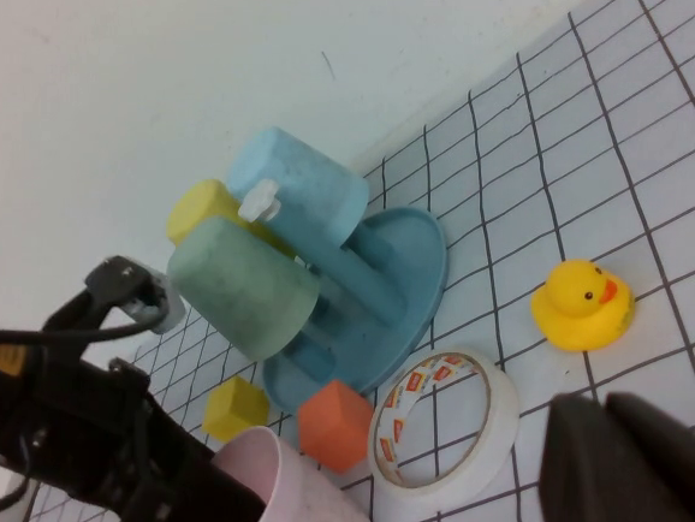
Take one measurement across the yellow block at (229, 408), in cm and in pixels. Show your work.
Physical size ≈ 5.1 cm
Endpoints: (203, 420), (264, 394)
Size in the image = √((264 - 203)² + (420 - 394)²) = 66 px
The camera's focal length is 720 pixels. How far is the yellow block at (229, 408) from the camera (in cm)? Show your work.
Distance = focal length · physical size / size in the image = 720 · 5.1 / 66 = 55.6 cm
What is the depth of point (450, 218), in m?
0.55
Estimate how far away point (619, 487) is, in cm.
8.6
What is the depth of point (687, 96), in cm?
44.5
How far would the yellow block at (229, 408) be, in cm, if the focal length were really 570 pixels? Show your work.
Distance = focal length · physical size / size in the image = 570 · 5.1 / 66 = 44.0 cm
